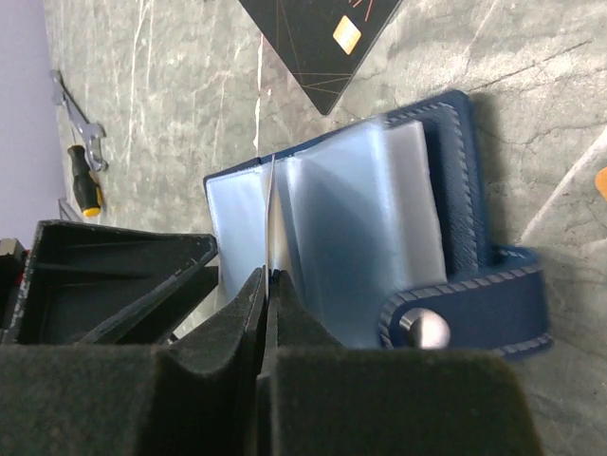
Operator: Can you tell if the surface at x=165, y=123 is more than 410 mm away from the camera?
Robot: No
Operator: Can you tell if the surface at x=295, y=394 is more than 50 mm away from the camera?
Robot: No
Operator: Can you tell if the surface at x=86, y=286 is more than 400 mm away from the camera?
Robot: No
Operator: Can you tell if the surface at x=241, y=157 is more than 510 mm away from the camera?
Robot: No
